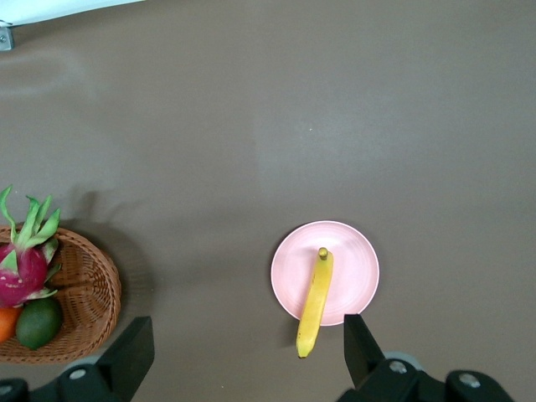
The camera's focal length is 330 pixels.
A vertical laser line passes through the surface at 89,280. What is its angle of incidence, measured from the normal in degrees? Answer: 1 degree
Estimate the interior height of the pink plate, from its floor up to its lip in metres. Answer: 0.012m
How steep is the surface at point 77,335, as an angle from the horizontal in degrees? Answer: 48 degrees
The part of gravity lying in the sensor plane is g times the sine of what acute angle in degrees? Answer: 5 degrees
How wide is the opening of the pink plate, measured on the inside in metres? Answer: 0.181m
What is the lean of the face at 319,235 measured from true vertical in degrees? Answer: 82 degrees
